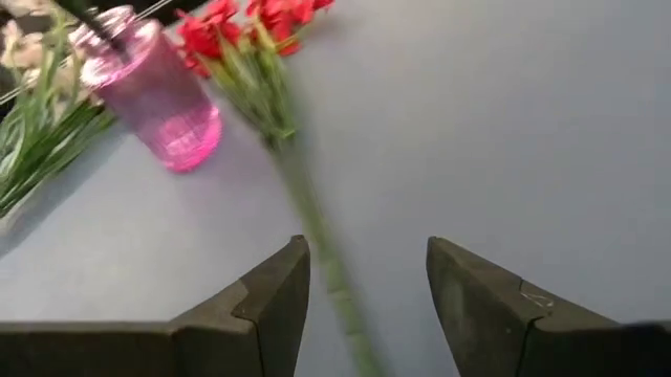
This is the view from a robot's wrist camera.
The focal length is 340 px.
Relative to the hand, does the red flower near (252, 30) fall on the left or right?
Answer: Left.
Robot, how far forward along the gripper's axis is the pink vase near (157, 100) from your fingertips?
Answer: About 90mm.
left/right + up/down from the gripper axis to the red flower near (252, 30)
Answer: Left by 77mm, up by 83mm.
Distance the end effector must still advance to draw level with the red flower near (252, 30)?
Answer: About 188mm.
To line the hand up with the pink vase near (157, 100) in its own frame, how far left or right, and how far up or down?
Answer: Left by 108mm, up by 40mm.
